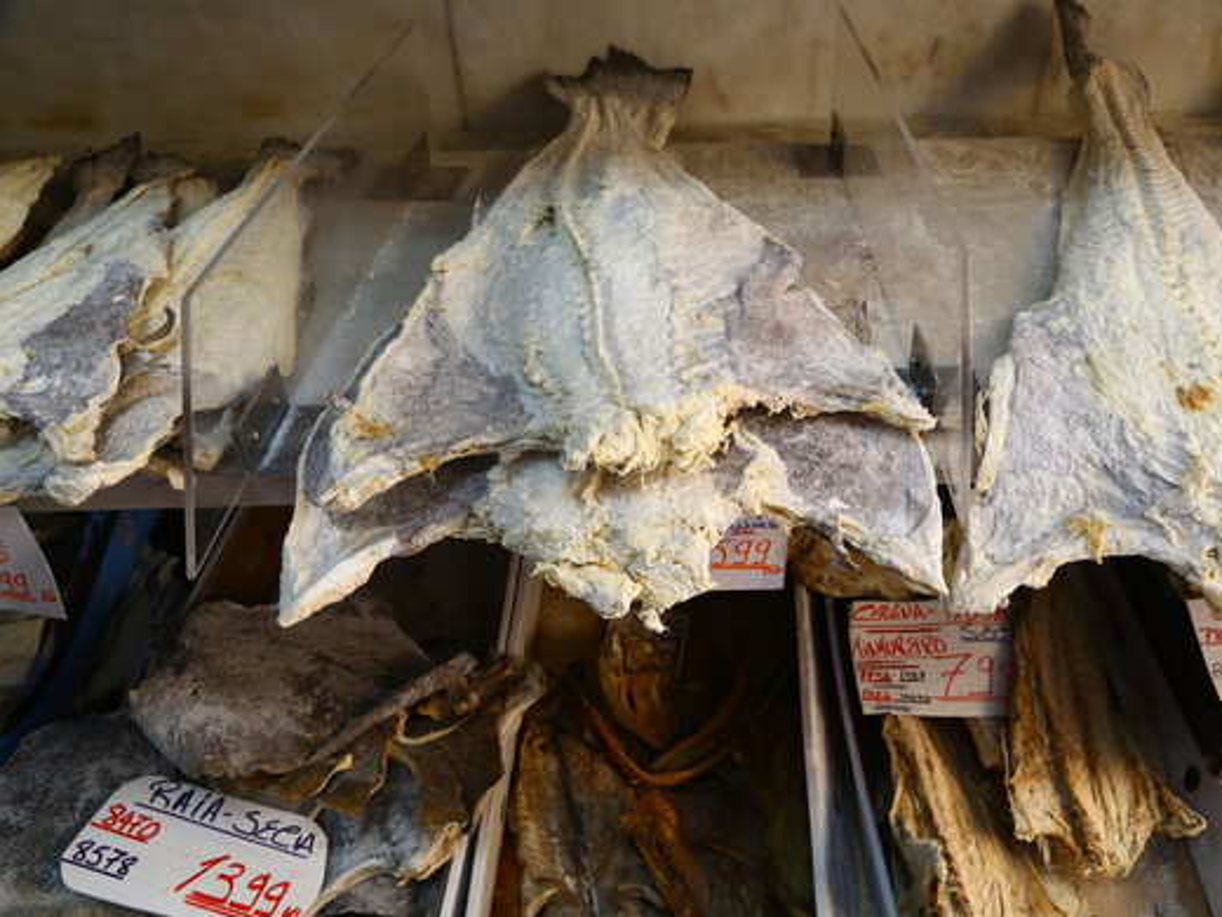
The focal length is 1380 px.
Measured side to side, is the stack of dried fish at pixel x=612, y=386 larger than 19 inches? Yes or no?
no
The price tag at pixel x=931, y=659 and the stack of dried fish at pixel x=612, y=386: which of them is farther from the lens?
the price tag
Can u tell how long the price tag at pixel x=931, y=659 is
Report lengths in inches.
4.8 inches
Distance, the price tag at pixel x=931, y=659 to the stack of dried fish at pixel x=612, y=386 in inches?
14.4 inches
How much distance separates the camera from the white salted cod fillet at pixel x=633, y=516 in inches?
30.1 inches
